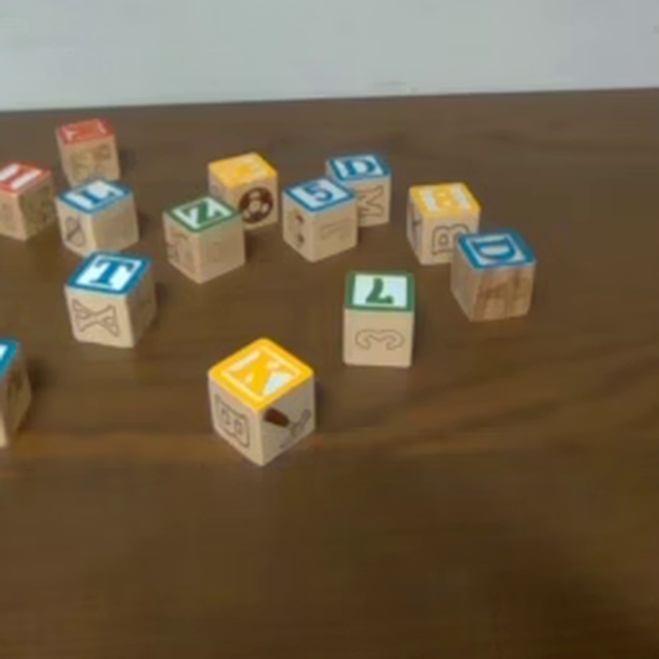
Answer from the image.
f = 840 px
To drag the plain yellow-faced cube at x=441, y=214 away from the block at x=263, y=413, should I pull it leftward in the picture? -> no
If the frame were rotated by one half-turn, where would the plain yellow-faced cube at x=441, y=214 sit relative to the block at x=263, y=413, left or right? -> left
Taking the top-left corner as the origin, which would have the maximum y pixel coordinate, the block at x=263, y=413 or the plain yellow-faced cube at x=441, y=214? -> the block
